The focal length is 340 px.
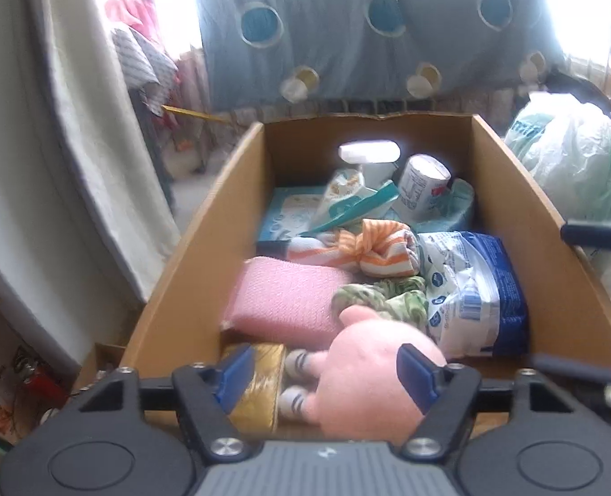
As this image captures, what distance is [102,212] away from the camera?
1.884ft

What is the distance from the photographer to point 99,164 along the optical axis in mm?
547

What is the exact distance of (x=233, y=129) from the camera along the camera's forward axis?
1.674m

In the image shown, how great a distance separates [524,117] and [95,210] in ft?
2.368

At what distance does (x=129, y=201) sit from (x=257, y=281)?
0.539 metres

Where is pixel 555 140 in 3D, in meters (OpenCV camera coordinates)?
(0.258, -0.118, 0.265)

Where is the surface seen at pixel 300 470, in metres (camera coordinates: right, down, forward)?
(-0.001, 0.039, 0.050)

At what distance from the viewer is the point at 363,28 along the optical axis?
4.106 feet

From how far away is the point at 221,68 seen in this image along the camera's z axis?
1431 mm

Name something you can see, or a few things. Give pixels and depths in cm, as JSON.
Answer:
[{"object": "green patterned fabric", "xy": [385, 298], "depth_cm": 26.6}, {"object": "pink plush toy", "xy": [368, 374], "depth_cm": 17.7}, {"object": "gold packet", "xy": [263, 387], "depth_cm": 22.7}, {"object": "blue-and-white plastic pack", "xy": [479, 298], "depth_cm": 23.1}, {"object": "pink knitted cloth", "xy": [287, 298], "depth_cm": 27.9}, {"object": "orange striped roll", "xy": [381, 253], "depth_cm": 29.7}]

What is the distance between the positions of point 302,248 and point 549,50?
5.652ft

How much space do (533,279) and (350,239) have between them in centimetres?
17.1

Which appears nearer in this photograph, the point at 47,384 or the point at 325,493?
the point at 325,493

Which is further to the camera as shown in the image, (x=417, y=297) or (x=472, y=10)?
(x=472, y=10)

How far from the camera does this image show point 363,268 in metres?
0.301

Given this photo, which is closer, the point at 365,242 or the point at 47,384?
the point at 365,242

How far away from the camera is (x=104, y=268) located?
0.675 meters

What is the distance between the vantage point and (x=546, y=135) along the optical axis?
28.2 centimetres
